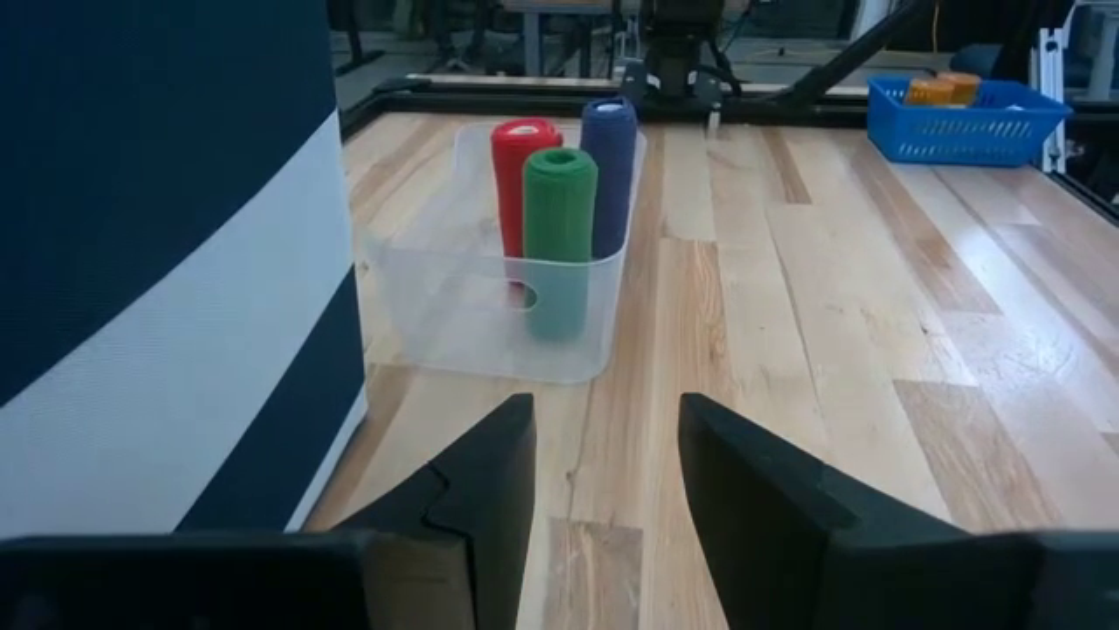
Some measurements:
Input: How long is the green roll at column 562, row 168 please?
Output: 4.0 in
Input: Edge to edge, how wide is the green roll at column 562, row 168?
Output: 1.5 in
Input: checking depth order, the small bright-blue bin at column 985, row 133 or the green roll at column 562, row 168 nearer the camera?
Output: the green roll
